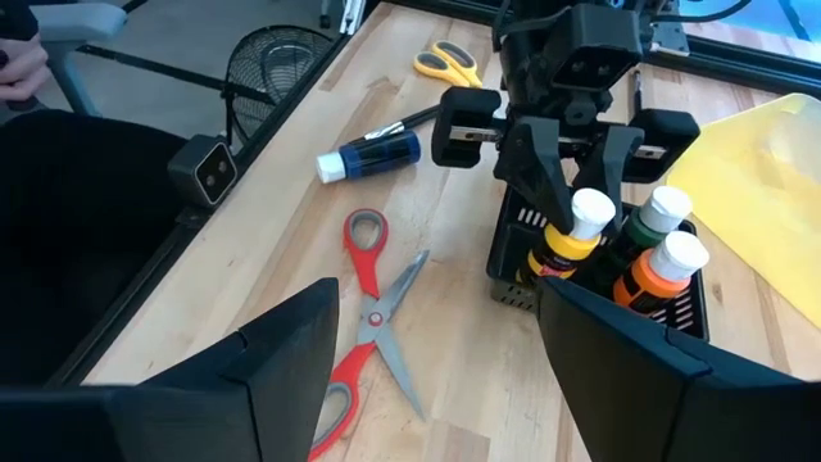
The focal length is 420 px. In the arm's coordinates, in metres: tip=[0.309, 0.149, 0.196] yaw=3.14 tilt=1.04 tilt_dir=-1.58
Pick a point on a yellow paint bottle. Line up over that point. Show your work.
Yellow paint bottle: at (562, 250)
Where the gripper would land: (418, 456)
Offset right in the image ≈ 0.094 m
Offset up in the image ≈ 0.108 m
Image right, in the arm's axes = (cos(yaw), sin(yaw)) = (cos(3.14), sin(3.14)) = (-1.000, 0.002)
Image up, in the arm's axes = (-sin(yaw), cos(yaw)) = (-0.002, -1.000)
Move = offset right * image right + offset up * image up = 0.094 * (-1.000, 0.002) + 0.108 * (-0.002, -1.000) = (-0.094, -0.108) m
Goal = tip + move = (0.309, 0.149) + (-0.094, -0.108) = (0.215, 0.041) m
Length of the move = sqrt((-0.094)^2 + (-0.108)^2) = 0.143 m
Lined up already (within 0.02 m)? 0.143 >= 0.02, so no
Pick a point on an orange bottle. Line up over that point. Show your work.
Orange bottle: at (654, 280)
Where the gripper would land: (418, 456)
Offset right in the image ≈ 0.155 m
Offset up in the image ≈ 0.092 m
Image right, in the arm's axes = (cos(yaw), sin(yaw)) = (cos(3.14), sin(3.14)) = (-1.000, 0.002)
Image up, in the arm's axes = (-sin(yaw), cos(yaw)) = (-0.002, -1.000)
Move = offset right * image right + offset up * image up = 0.155 * (-1.000, 0.002) + 0.092 * (-0.002, -1.000) = (-0.155, -0.092) m
Goal = tip + move = (0.309, 0.149) + (-0.155, -0.092) = (0.154, 0.057) m
Length of the move = sqrt((-0.155)^2 + (-0.092)^2) = 0.180 m
Lined up already (within 0.02 m)? 0.180 >= 0.02, so no
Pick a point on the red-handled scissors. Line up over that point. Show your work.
Red-handled scissors: at (375, 335)
Where the gripper would land: (418, 456)
Offset right in the image ≈ -0.031 m
Offset up in the image ≈ 0.079 m
Image right, in the arm's axes = (cos(yaw), sin(yaw)) = (cos(3.14), sin(3.14)) = (-1.000, 0.002)
Image up, in the arm's axes = (-sin(yaw), cos(yaw)) = (-0.002, -1.000)
Move = offset right * image right + offset up * image up = -0.031 * (-1.000, 0.002) + 0.079 * (-0.002, -1.000) = (0.031, -0.079) m
Goal = tip + move = (0.309, 0.149) + (0.031, -0.079) = (0.340, 0.070) m
Length of the move = sqrt(0.031^2 + (-0.079)^2) = 0.085 m
Lined up already (within 0.02 m)? 0.085 >= 0.02, so no
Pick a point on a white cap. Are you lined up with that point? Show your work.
White cap: at (680, 256)
Where the gripper would land: (418, 456)
Offset right in the image ≈ 0.161 m
Offset up in the image ≈ 0.095 m
Image right, in the arm's axes = (cos(yaw), sin(yaw)) = (cos(3.14), sin(3.14)) = (-1.000, 0.002)
Image up, in the arm's axes = (-sin(yaw), cos(yaw)) = (-0.002, -1.000)
Move = offset right * image right + offset up * image up = 0.161 * (-1.000, 0.002) + 0.095 * (-0.002, -1.000) = (-0.161, -0.095) m
Goal = tip + move = (0.309, 0.149) + (-0.161, -0.095) = (0.148, 0.054) m
Length of the move = sqrt((-0.161)^2 + (-0.095)^2) = 0.187 m
Lined up (within 0.02 m)? 0.187 >= 0.02, so no
